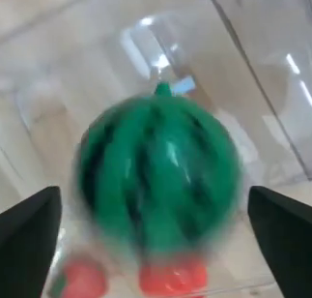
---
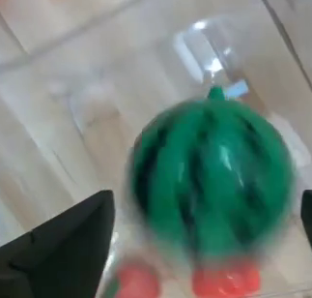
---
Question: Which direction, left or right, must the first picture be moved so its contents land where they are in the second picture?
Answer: Right

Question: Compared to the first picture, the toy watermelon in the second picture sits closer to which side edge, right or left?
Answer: Right

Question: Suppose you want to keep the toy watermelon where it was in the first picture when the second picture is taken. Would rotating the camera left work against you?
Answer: Yes

